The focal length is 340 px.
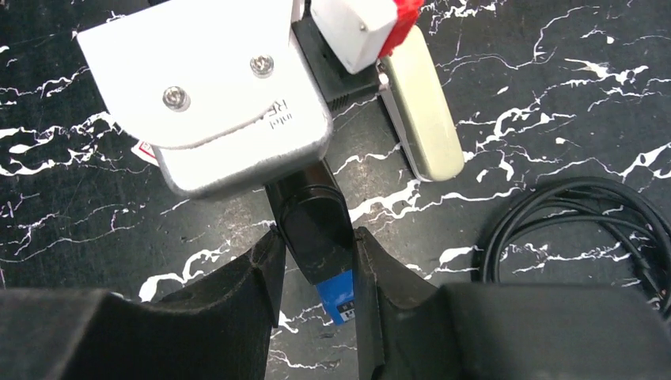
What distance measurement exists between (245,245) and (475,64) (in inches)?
8.94

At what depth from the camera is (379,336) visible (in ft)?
0.243

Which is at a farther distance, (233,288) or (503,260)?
(503,260)

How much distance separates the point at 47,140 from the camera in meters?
0.265

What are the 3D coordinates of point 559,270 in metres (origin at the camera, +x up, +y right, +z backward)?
(-0.059, 0.172, -0.261)

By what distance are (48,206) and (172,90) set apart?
0.270 meters

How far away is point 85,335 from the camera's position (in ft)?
0.115

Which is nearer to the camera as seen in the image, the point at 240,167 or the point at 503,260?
the point at 240,167

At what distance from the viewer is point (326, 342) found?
259 mm

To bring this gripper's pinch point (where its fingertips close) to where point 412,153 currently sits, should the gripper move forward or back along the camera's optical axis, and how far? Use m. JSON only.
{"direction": "forward", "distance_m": 0.092}

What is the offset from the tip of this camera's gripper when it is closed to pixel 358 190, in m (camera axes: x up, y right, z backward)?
(0.020, 0.025, -0.115)

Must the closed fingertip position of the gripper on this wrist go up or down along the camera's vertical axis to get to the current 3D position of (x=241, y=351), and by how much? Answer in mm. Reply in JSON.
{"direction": "down", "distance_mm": 19}

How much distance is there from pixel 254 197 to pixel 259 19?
19.7 centimetres

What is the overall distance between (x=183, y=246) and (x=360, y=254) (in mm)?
195

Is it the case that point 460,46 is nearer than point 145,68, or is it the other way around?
point 145,68

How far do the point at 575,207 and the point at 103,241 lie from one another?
362mm

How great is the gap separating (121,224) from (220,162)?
9.25 inches

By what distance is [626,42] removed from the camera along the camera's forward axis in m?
0.269

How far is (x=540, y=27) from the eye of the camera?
0.269 m

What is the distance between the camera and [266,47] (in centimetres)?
7.6

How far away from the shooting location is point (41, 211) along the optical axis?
26.3cm

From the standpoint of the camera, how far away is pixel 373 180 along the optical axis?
0.264 m

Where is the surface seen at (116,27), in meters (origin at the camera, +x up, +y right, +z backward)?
(0.036, -0.047, -0.073)

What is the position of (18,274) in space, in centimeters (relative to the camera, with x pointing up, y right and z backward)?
(-6.2, -24.4, -26.1)

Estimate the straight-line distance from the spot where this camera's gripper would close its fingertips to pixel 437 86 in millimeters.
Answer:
132
